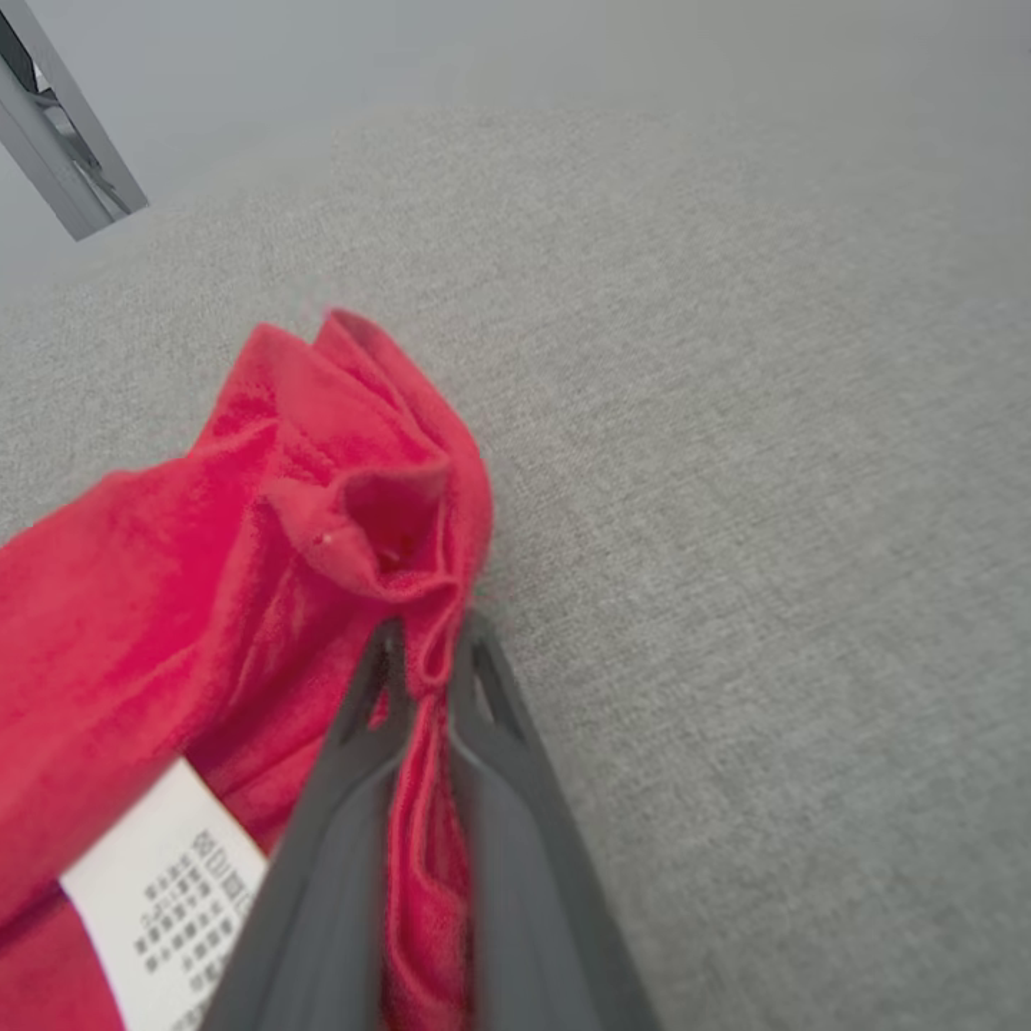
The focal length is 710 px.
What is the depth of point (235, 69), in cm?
53.3
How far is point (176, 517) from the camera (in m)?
0.134
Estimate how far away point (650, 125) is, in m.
0.214
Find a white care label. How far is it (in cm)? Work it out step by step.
Location: (172, 889)
Endpoints: (105, 975), (246, 834)
Span in the image = sqrt((246 - 105)^2 + (975 - 834)^2) = 199 px
Real span ≈ 2.6 cm
Distance = focal length * real span / span in the image = 710 * 2.6 / 199 = 9.3 cm
